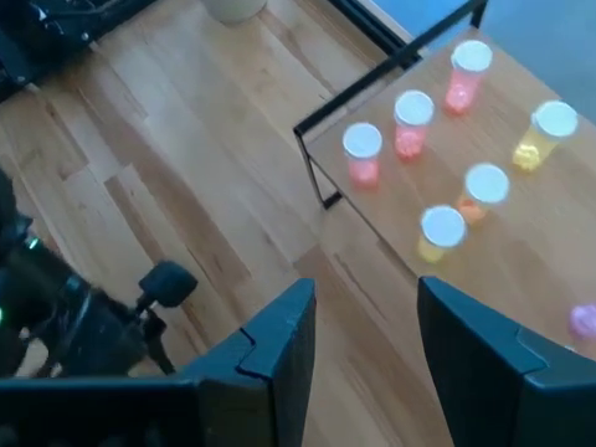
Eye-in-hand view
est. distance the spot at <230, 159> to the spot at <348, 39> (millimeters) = 241
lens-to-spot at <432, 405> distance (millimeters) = 405
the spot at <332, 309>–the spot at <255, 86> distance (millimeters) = 326
